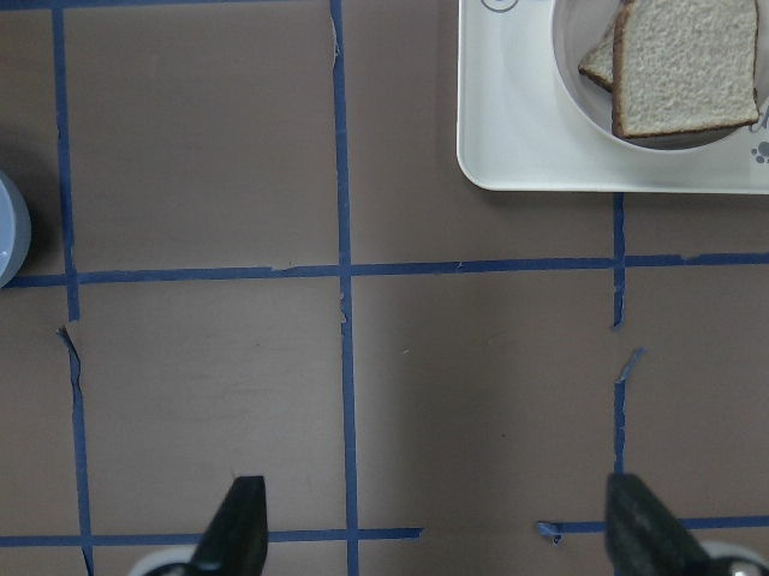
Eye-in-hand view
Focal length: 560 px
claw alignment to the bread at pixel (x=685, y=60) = 22.5 centimeters right, 20.9 centimeters up
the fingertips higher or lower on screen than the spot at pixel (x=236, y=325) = lower
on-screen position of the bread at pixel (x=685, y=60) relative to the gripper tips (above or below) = above
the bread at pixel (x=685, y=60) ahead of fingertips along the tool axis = 31.6 centimeters
